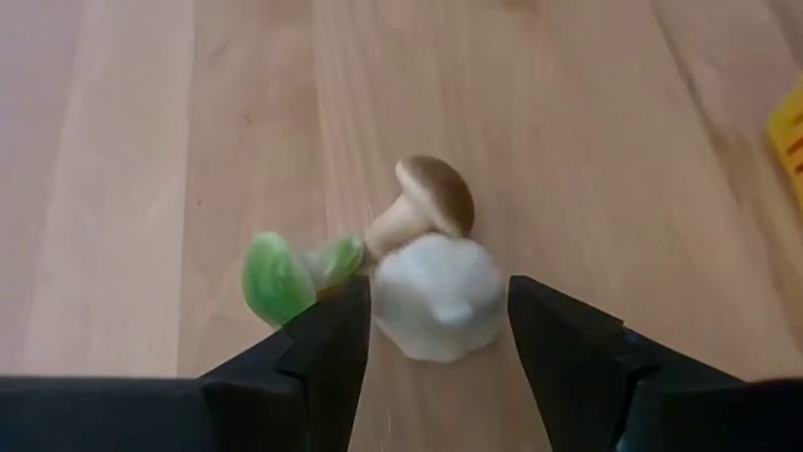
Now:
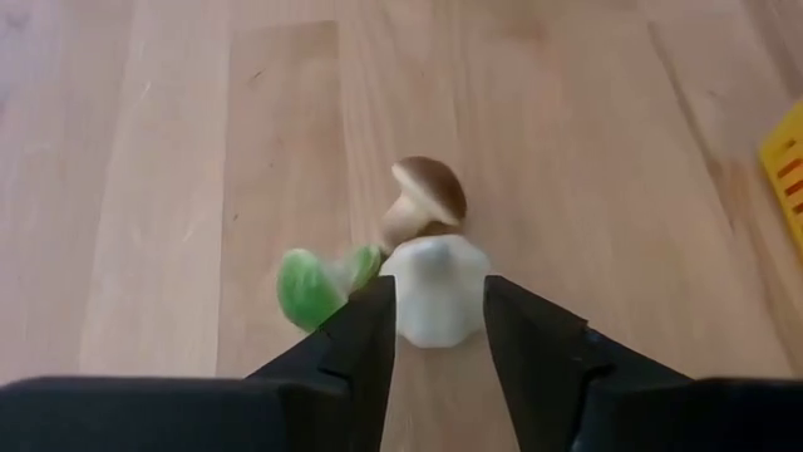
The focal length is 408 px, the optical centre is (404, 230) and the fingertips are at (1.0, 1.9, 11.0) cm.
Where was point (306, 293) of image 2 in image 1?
[273, 282]
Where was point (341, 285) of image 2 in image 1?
[314, 278]
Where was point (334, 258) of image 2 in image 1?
[308, 246]
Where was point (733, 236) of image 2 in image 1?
[738, 213]
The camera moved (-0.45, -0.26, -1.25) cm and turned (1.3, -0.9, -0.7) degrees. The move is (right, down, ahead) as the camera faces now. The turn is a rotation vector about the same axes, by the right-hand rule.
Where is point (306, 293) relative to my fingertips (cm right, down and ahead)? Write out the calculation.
Match in image 1: (273, 282)
Lens distortion: small
Corrected for the turn = (273, 282) rotated by (-1.3, 0.9, 0.7) degrees = (279, 290)
Parallax in x = 279 - 306 = -27 px
Pixels from centre = 279 - 404 = -125 px
Depth = (focal length * move right - pixels from centre * move ahead) / parallax = (408 * (-0.45) - (-125) * (-1.25)) / (-27) = (-183.6 - 156.25) / (-27) = -339.85 / (-27) = 12.6 cm
Right of the camera = (x - centre x) * depth / focal length = (306 - 404) * 12.6 / 408 = -3.0 cm
Down from the camera = (y - centre y) * depth / focal length = (293 - 230) * 12.6 / 408 = 1.9 cm
From the fingertips = (right, down, depth) - fingertips = (-3.0, 1.9, 12.6) - (1.0, 1.9, 11.0) = (-4.0, 0.0, 1.6) cm
Is that point where the fingertips would close? no
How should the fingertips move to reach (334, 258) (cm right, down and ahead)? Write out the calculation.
Match in image 1: (308, 246)
Lens distortion: small
Corrected for the turn = (308, 246) rotated by (-1.3, 0.9, 0.7) degrees = (314, 254)
Parallax in x = 314 - 334 = -20 px
Pixels from centre = 314 - 404 = -90 px
Depth = (focal length * move right - pixels from centre * move ahead) / parallax = (408 * (-0.45) - (-90) * (-1.25)) / (-20) = (-183.6 - 112.5) / (-20) = -296.1 / (-20) = 14.8 cm
Right of the camera = (x - centre x) * depth / focal length = (334 - 404) * 14.8 / 408 = -2.5 cm
Down from the camera = (y - centre y) * depth / focal length = (258 - 230) * 14.8 / 408 = 1.0 cm
From the fingertips = (right, down, depth) - fingertips = (-2.5, 1.0, 14.8) - (1.0, 1.9, 11.0) = (-3.5, -0.9, 3.8) cm
Is that point where the fingertips would close? no
